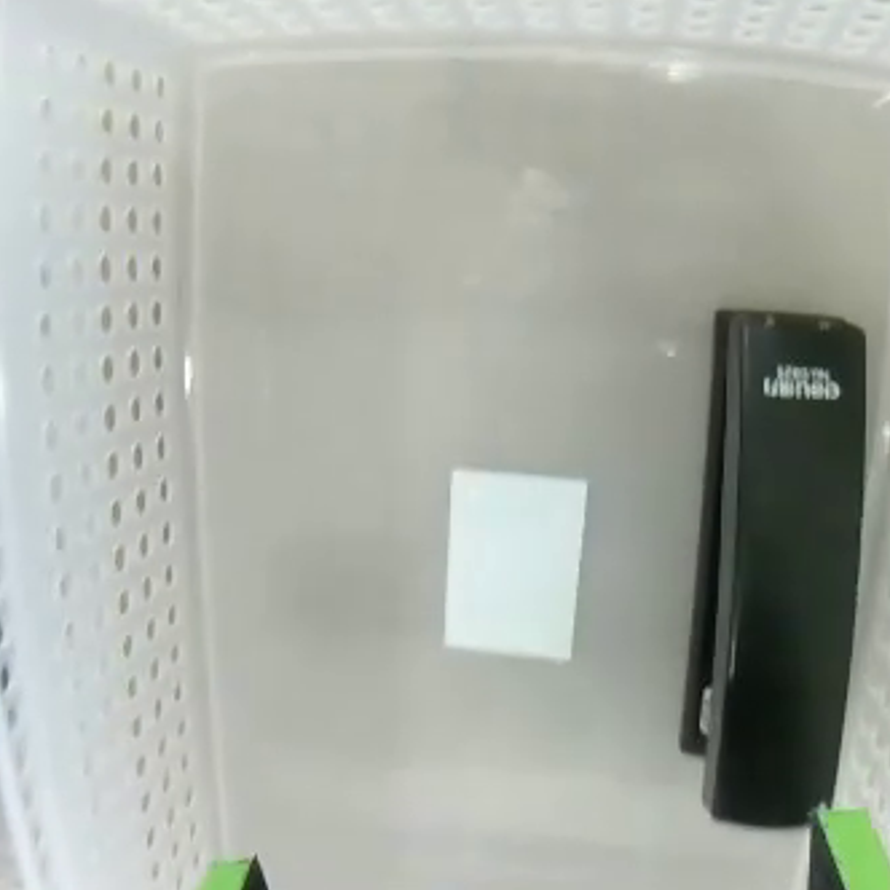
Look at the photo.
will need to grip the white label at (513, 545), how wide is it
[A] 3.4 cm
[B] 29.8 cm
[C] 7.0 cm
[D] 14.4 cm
[A] 3.4 cm
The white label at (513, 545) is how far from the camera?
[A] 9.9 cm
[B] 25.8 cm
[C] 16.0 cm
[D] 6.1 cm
[B] 25.8 cm
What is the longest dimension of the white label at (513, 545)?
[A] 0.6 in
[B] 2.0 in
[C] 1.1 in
[B] 2.0 in
